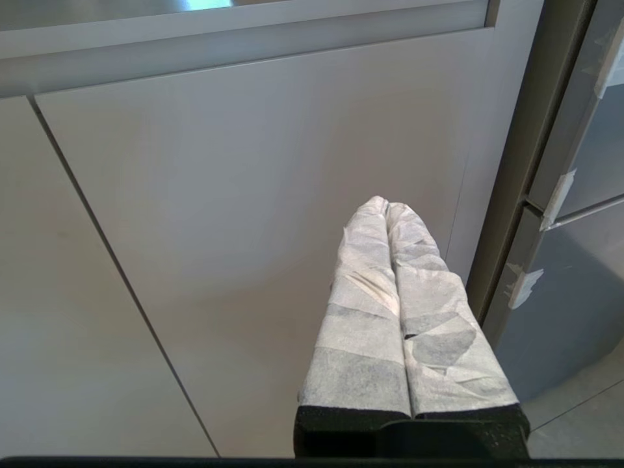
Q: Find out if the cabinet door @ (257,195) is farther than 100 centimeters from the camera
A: No
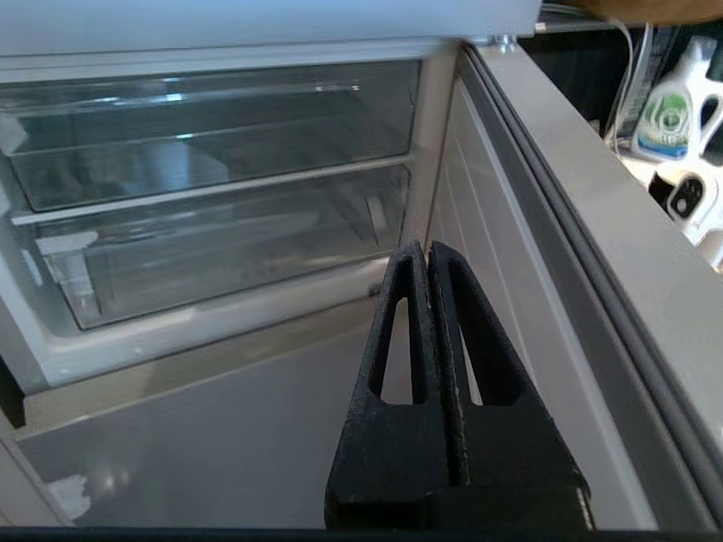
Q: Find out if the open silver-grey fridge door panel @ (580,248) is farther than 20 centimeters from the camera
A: Yes
